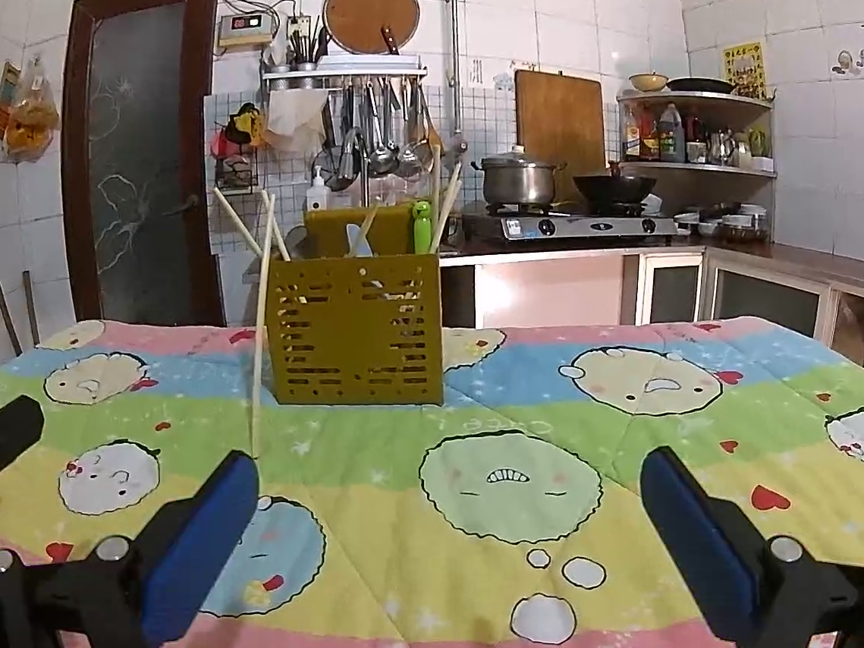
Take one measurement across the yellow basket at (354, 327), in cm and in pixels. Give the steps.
True span ≈ 15.0 cm
Opposite edges: (268, 332), (441, 329)
Span in pixels = √((441 - 268)² + (332 - 329)²) = 173 px
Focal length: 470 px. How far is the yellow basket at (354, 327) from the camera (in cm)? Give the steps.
Distance = focal length × true span / span in pixels = 470 × 15.0 / 173 = 40.8 cm
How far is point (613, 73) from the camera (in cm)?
189.0
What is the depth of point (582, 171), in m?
1.91
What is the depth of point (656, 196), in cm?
205.3
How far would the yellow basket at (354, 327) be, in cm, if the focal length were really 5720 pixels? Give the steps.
Distance = focal length × true span / span in pixels = 5720 × 15.0 / 173 = 496.0 cm
